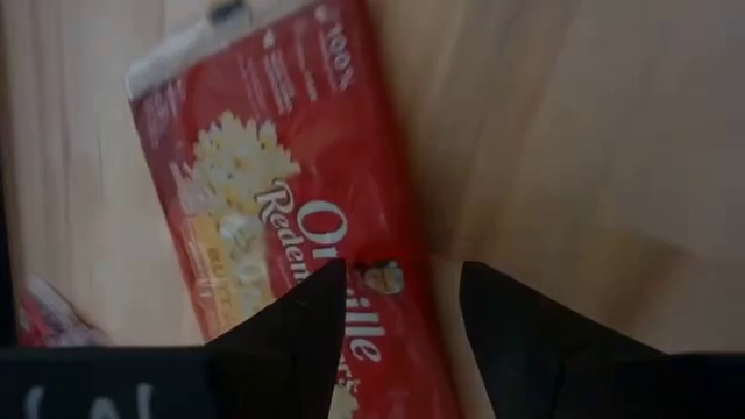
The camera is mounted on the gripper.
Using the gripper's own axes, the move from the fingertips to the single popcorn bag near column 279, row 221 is 4cm to the left, 1cm up and 2cm forward.
